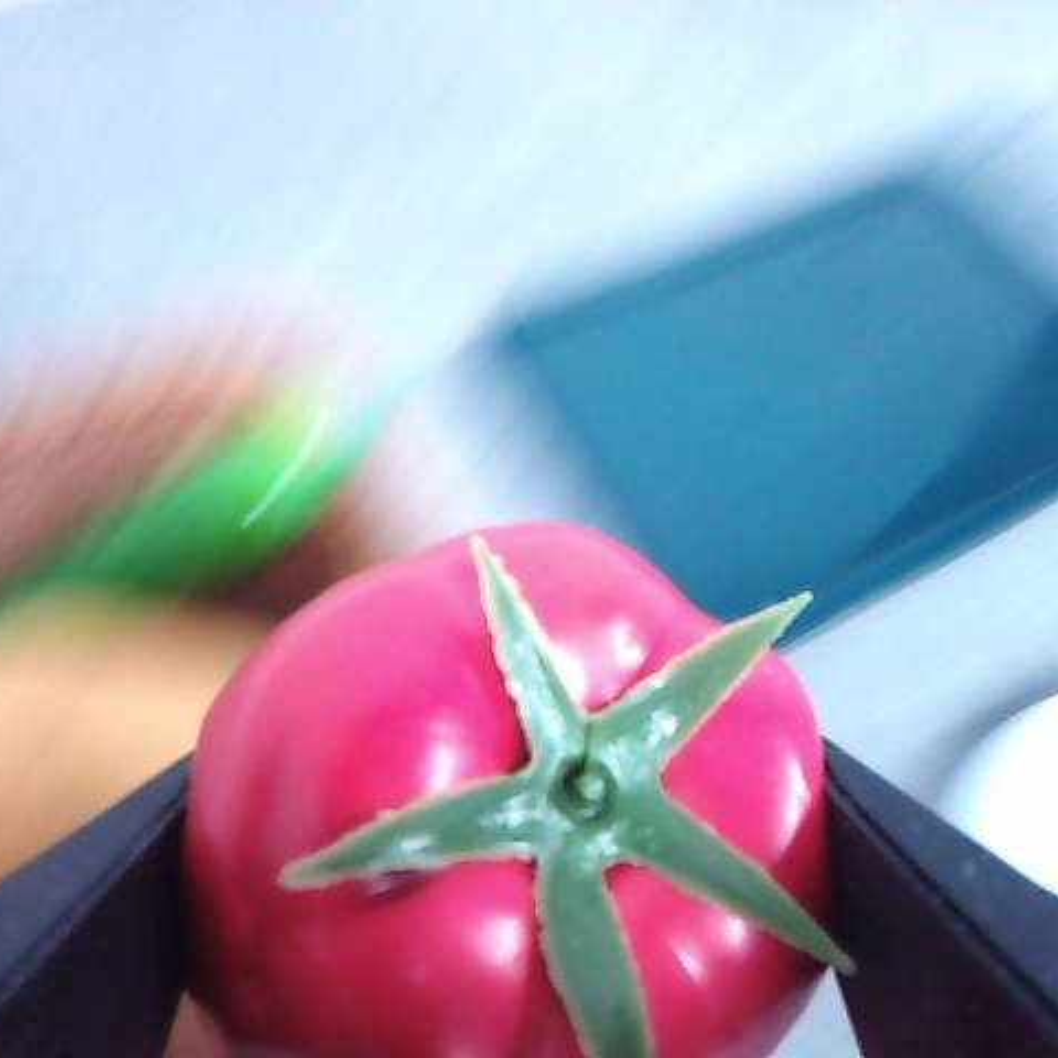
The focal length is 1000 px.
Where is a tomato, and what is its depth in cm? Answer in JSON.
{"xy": [395, 761], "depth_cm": 8.5}
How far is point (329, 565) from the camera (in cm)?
27.4
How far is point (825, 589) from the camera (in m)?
0.332
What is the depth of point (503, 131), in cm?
43.4
